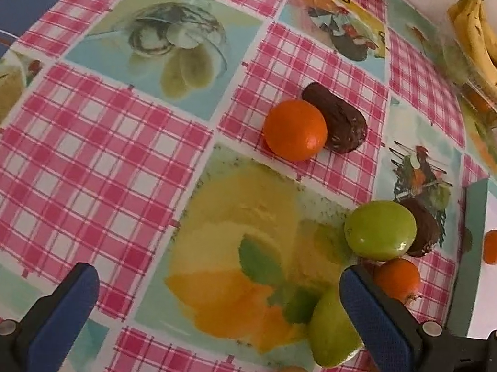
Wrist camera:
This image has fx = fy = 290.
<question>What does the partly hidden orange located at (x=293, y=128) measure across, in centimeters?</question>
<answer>The partly hidden orange located at (x=293, y=128) has a width of 3.7 centimeters.</answer>
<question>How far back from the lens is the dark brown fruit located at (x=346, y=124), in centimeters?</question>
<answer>The dark brown fruit located at (x=346, y=124) sits 17.3 centimeters from the camera.</answer>
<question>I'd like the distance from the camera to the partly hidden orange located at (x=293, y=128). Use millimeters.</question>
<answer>The partly hidden orange located at (x=293, y=128) is at a depth of 163 millimeters.</answer>
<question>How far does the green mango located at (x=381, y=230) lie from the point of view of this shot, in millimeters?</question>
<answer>The depth of the green mango located at (x=381, y=230) is 153 millimeters.</answer>
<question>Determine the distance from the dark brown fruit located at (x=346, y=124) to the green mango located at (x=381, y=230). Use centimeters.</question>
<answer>Straight-line distance, the dark brown fruit located at (x=346, y=124) to the green mango located at (x=381, y=230): 7.0 centimeters.</answer>
